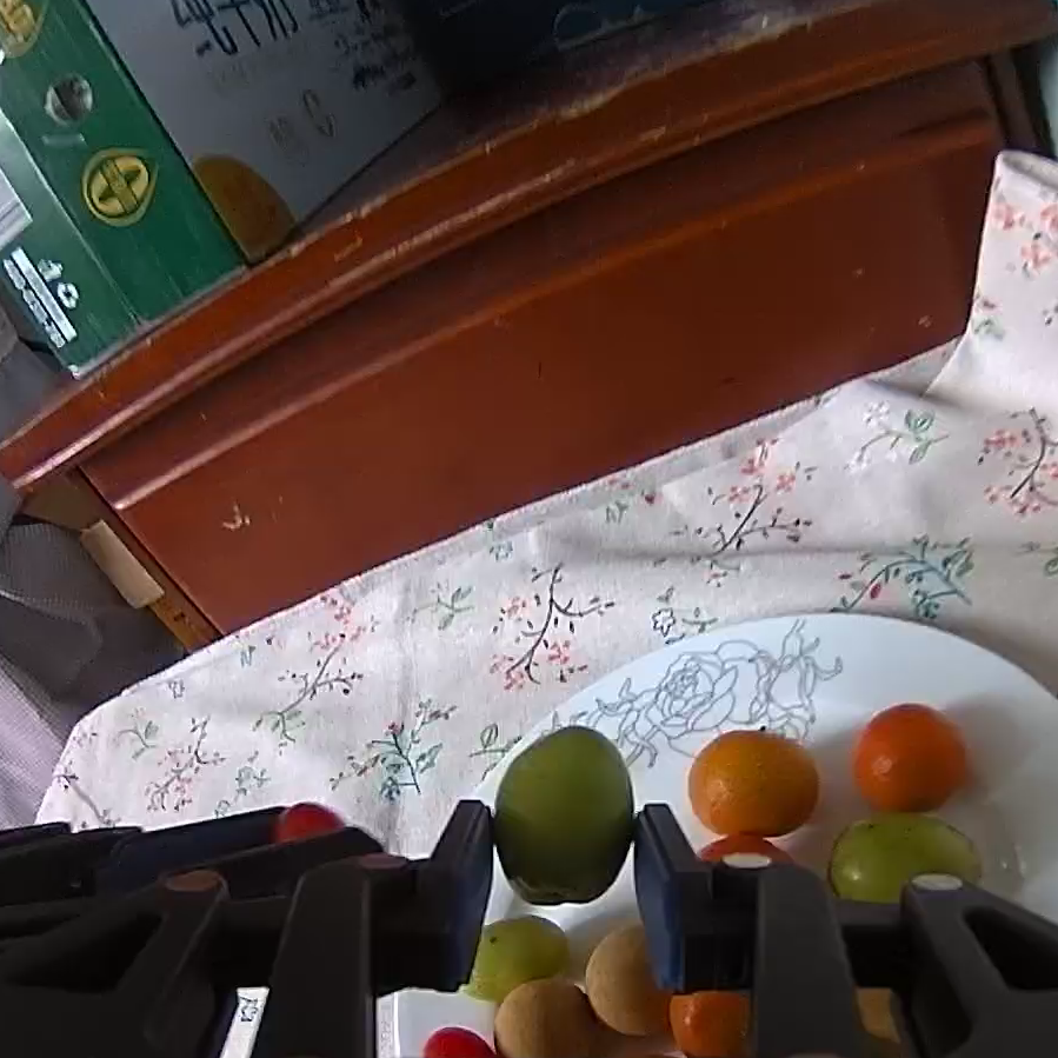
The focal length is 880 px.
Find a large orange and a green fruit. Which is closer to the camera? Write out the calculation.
Large orange: pixel (749, 784), depth ≈ 21.9 cm
Green fruit: pixel (566, 800), depth ≈ 14.5 cm
Depths: 14.5 < 21.9
Answer: green fruit
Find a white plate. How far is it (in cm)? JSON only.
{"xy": [1043, 811], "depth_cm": 19.5}
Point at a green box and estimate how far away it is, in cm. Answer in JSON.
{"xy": [134, 67], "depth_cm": 24.5}
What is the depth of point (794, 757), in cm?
22.1
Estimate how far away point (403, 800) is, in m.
0.32
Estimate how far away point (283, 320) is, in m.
0.31
